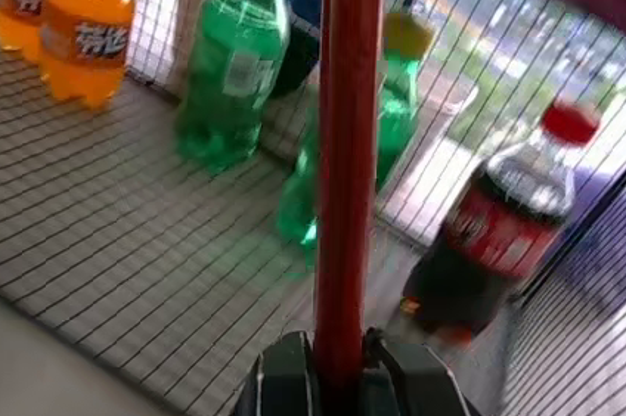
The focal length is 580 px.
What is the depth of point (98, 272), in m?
0.318
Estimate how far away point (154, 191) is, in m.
0.389
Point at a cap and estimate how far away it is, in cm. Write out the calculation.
Position in the image: (572, 123)
Edges: (544, 114), (595, 130)
Span in the image = sqrt((595 - 544)^2 + (130 - 114)^2) = 53 px
Real span ≈ 2.6 cm
Distance from the camera = focal length * real span / span in the image = 580 * 2.6 / 53 = 28.5 cm
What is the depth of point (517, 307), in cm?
42.0
